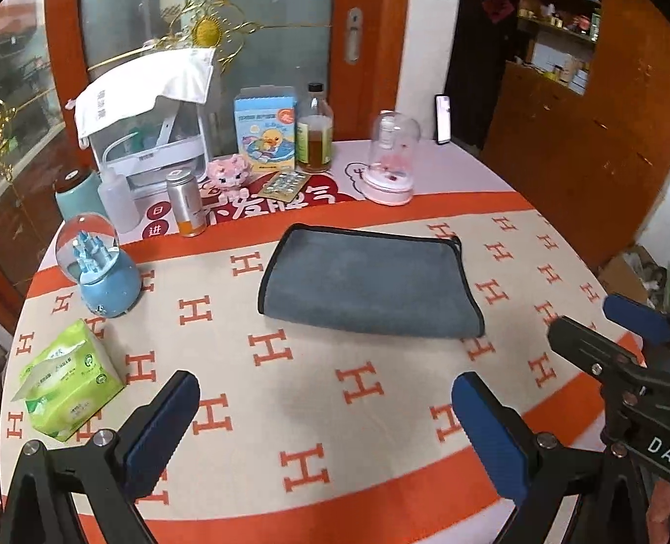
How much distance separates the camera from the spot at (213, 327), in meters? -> 0.366m
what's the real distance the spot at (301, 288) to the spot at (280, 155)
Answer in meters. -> 0.364m
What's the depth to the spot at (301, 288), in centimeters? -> 39.5cm
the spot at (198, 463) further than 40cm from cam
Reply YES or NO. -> NO
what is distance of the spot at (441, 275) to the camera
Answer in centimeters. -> 44.0cm
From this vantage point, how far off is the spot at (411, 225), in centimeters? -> 54.1cm
